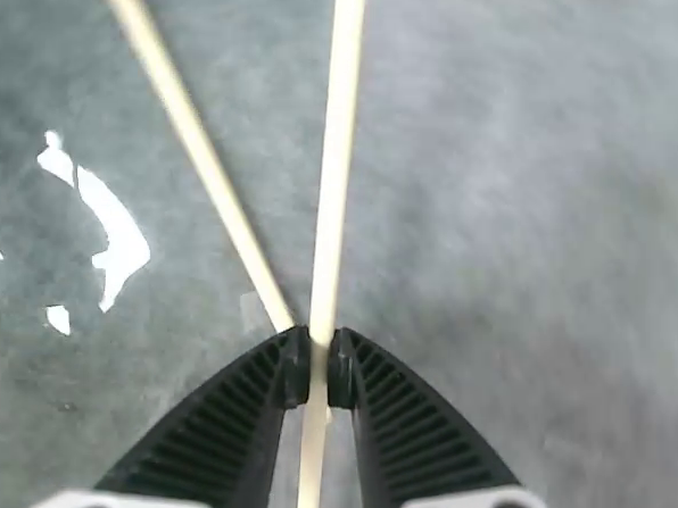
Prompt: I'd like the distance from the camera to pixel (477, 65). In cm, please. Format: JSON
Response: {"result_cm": 15.4}

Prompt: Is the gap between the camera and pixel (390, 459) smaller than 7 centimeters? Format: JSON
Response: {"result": false}

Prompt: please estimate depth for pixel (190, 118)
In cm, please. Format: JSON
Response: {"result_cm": 14.9}

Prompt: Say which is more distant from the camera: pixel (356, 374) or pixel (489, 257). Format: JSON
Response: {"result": "pixel (489, 257)"}

